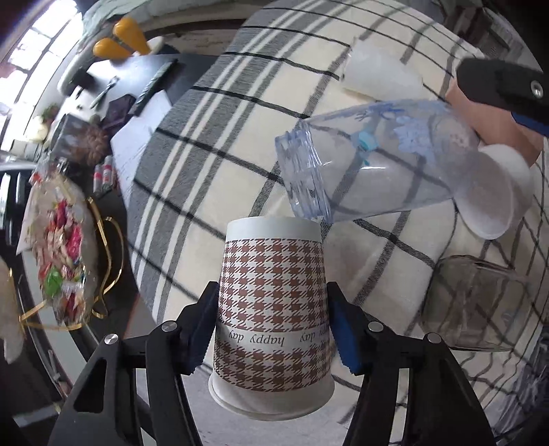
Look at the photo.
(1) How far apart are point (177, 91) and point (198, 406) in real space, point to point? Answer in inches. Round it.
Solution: roughly 23 in
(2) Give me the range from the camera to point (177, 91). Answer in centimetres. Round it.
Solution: roughly 30 cm
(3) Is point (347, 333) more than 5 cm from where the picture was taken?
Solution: yes
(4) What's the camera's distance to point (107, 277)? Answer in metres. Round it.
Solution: roughly 0.27 m
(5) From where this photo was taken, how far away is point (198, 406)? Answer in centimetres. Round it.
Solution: roughly 28 cm
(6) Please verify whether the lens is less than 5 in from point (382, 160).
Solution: yes
